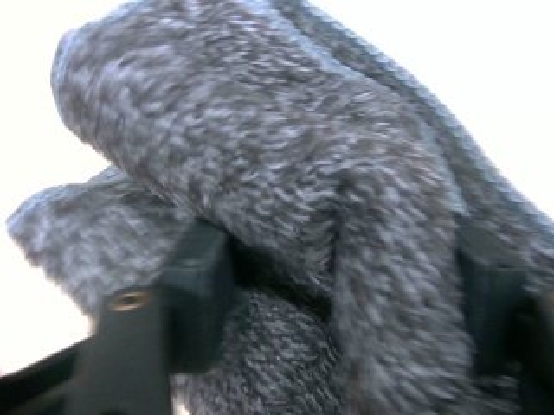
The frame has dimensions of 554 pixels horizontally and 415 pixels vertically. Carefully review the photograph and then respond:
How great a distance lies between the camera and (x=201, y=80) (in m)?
0.092

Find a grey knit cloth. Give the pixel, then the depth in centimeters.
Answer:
[276, 173], 8.3 centimeters

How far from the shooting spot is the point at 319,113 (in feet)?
0.295

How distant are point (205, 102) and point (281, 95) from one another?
0.72 inches

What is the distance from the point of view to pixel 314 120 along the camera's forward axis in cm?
8.8

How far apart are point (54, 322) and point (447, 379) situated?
10.0 centimetres

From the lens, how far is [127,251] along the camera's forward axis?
9.0 centimetres

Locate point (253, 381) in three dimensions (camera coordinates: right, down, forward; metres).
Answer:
(-0.005, 0.039, 0.084)

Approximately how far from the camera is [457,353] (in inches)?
2.94

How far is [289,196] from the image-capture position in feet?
0.269

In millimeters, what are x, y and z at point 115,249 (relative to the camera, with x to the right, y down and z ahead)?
(-38, 10, 90)

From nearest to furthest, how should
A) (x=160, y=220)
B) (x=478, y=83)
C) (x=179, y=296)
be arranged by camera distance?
1. (x=179, y=296)
2. (x=160, y=220)
3. (x=478, y=83)

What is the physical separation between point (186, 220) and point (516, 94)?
113mm

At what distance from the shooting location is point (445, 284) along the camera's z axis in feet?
0.255

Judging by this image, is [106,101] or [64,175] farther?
[64,175]

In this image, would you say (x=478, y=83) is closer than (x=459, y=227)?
No

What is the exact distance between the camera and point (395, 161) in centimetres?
8.3
